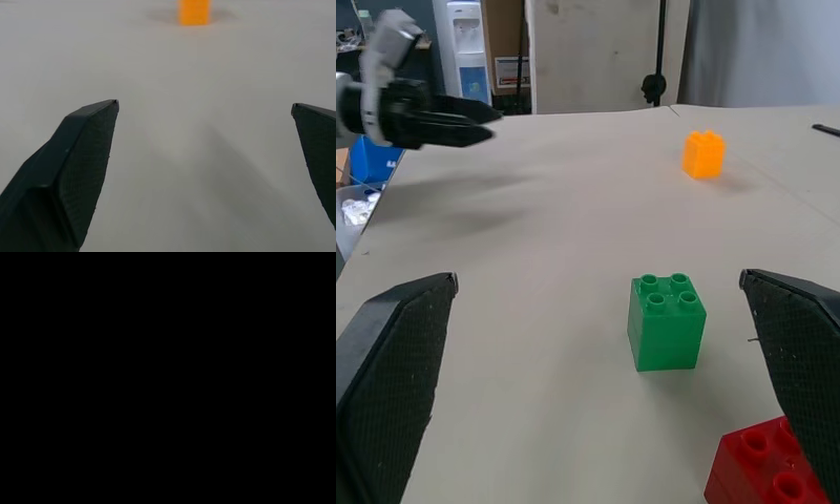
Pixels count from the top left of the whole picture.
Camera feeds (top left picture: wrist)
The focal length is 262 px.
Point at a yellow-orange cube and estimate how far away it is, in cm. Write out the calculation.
Pixel: (195, 0)
Opposite edges: (178, 3), (209, 3)
Apparent span = 209 - 178 = 31 px
Actual span: about 3.5 cm
Distance = focal length * actual span / apparent span = 262 * 3.5 / 31 = 29.6 cm
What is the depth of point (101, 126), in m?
0.084
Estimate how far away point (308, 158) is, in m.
0.090
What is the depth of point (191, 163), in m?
0.139
